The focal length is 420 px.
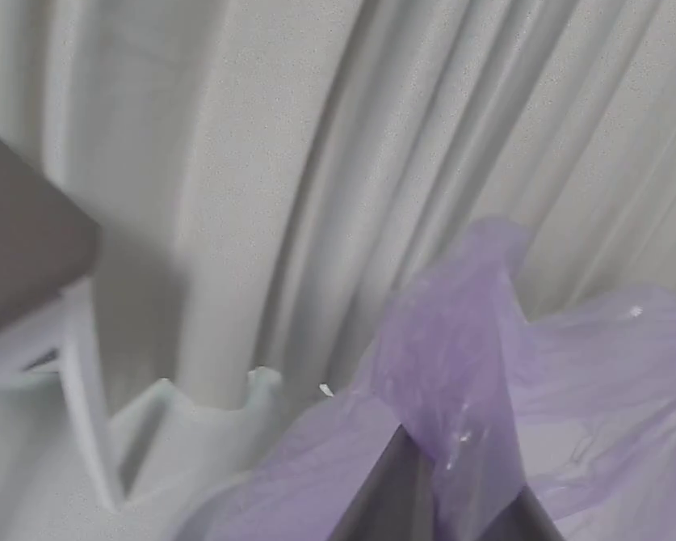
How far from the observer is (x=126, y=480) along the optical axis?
22.28 inches

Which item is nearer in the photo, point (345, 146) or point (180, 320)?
point (345, 146)

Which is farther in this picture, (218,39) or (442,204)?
(442,204)

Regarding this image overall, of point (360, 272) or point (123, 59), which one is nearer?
point (123, 59)

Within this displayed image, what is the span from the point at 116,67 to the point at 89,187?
11.8 cm

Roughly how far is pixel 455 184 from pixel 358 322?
25.2 centimetres

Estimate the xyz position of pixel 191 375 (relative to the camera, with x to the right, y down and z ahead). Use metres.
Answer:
(-0.226, 0.162, 0.648)

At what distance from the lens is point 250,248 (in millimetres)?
502

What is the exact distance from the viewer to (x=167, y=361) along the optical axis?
2.156 feet

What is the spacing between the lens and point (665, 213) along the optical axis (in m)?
0.882

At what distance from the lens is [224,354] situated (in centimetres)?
60.6

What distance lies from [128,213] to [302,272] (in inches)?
10.22

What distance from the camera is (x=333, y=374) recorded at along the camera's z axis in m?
0.708

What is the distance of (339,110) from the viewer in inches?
19.70

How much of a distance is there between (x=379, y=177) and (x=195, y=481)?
51.9cm

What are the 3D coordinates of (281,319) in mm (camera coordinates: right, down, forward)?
(-91, 78, 685)

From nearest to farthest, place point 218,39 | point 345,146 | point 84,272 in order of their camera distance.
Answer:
point 84,272 < point 218,39 < point 345,146

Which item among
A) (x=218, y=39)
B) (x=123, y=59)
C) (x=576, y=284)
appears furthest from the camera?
(x=576, y=284)

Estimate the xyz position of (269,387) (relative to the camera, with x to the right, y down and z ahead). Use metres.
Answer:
(-0.127, 0.211, 0.770)

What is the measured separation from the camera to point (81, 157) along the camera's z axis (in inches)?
14.12

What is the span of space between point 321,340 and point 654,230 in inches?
36.51

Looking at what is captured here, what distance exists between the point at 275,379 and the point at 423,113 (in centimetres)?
54.7

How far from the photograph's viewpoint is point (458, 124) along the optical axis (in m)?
0.435
